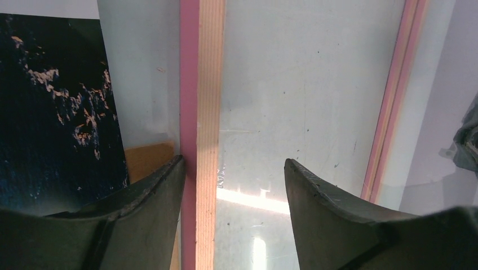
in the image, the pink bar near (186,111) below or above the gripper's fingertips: above
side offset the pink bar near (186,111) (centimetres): 3 left
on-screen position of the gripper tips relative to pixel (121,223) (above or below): above
